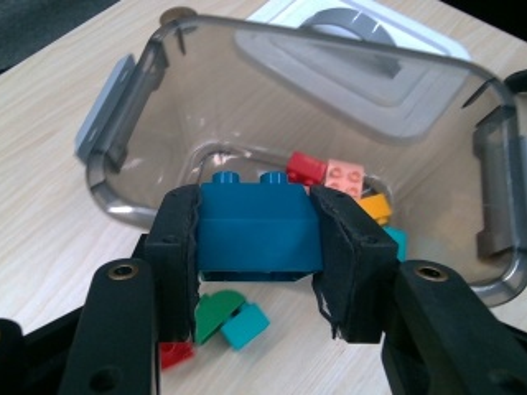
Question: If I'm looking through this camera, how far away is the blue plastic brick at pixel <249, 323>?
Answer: Approx. 25.6 centimeters

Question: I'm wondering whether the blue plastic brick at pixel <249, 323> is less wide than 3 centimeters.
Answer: Yes

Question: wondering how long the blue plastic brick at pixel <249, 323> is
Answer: Approx. 3.1 centimeters

